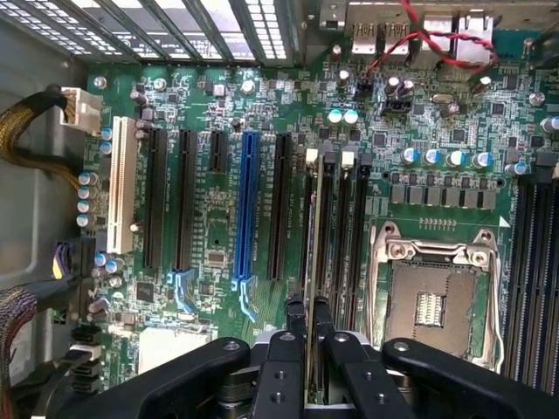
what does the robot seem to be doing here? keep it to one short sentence it seems to be working on the memory slots inside a computer.
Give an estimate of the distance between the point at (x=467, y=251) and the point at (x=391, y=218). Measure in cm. 4.7 cm
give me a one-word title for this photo electronics
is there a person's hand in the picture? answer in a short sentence no, there's no hand in view.
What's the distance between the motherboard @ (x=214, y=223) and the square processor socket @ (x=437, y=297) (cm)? 14.5 cm
